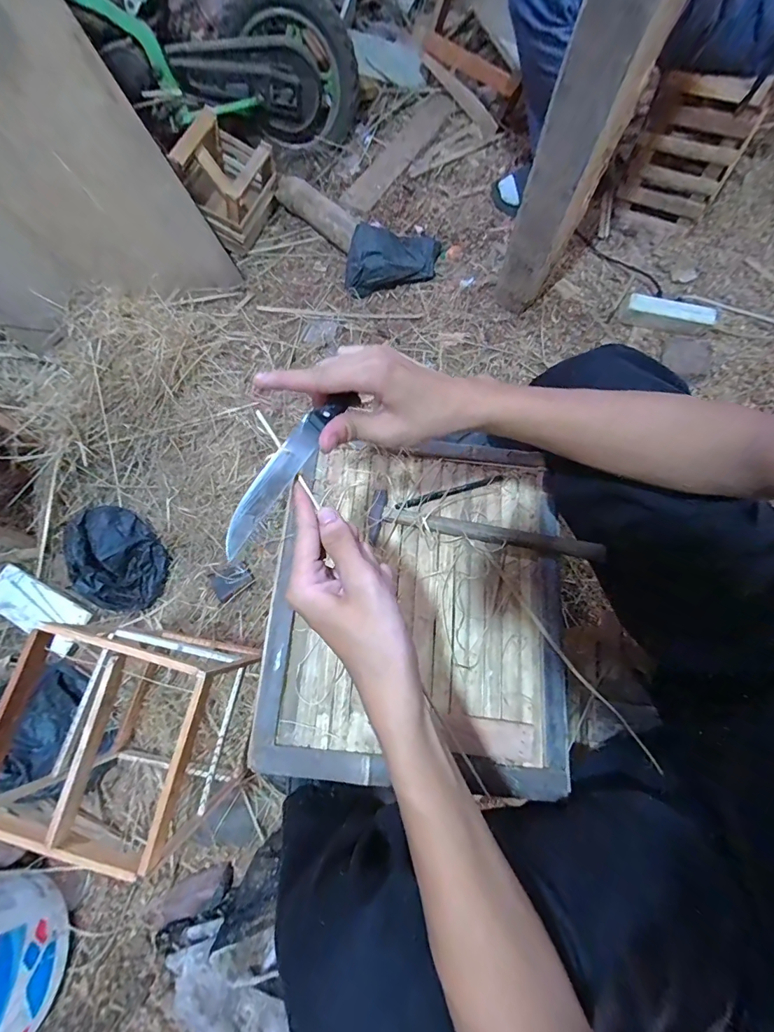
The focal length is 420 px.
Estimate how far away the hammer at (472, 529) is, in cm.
50.7
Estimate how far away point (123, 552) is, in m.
0.809
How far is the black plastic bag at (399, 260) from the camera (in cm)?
102.1
